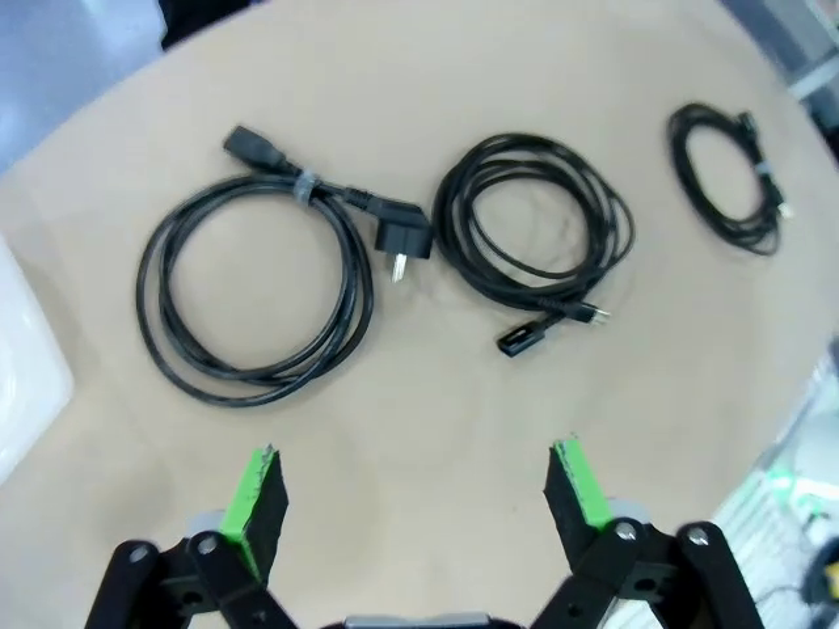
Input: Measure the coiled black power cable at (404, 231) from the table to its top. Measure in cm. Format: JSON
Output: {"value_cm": 3.0}
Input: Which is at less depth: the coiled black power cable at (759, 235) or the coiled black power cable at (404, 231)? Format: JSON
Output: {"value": "coiled black power cable at (404, 231)"}
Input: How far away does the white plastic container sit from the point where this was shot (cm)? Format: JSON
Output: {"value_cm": 24.7}
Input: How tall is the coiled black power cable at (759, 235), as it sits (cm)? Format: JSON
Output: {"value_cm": 1.9}
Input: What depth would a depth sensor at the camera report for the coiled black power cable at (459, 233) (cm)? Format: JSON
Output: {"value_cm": 33.1}
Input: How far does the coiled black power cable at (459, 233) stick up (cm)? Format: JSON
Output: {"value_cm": 1.6}
